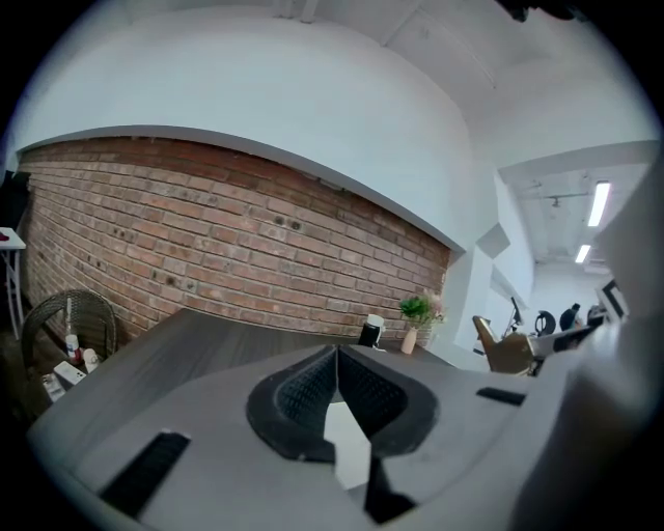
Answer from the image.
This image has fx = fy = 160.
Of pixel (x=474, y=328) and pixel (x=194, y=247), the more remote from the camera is pixel (x=474, y=328).
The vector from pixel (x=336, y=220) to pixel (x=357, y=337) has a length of 58.3 cm.
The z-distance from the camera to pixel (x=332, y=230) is 68.4 cm.
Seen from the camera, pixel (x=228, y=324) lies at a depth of 51.4 cm.
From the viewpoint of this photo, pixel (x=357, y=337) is 74.9 cm away.
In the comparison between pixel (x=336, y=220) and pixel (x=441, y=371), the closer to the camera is pixel (x=441, y=371).
